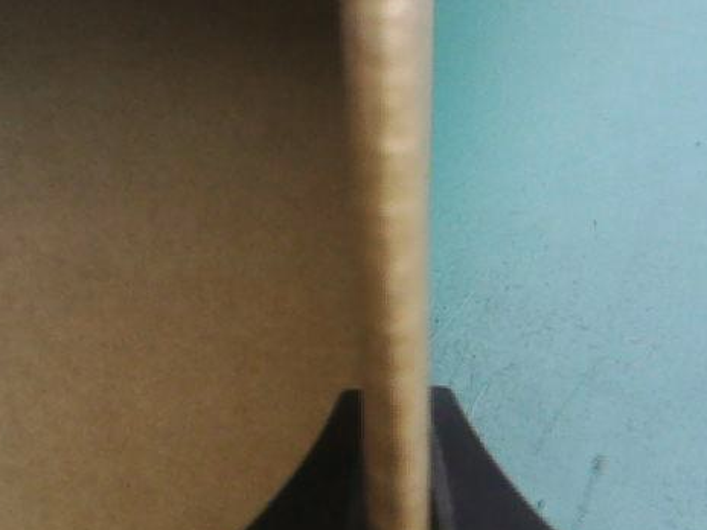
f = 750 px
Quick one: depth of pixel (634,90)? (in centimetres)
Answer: Roughly 50.8 centimetres from the viewpoint.
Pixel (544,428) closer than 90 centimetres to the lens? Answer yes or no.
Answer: yes
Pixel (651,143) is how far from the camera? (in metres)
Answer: The camera is 0.489 metres from pixel (651,143).
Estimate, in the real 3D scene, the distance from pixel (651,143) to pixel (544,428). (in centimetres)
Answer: About 20.5 centimetres apart.
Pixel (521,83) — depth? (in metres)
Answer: It's roughly 0.524 metres from the lens.
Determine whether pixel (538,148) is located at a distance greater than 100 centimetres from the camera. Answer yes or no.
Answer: no
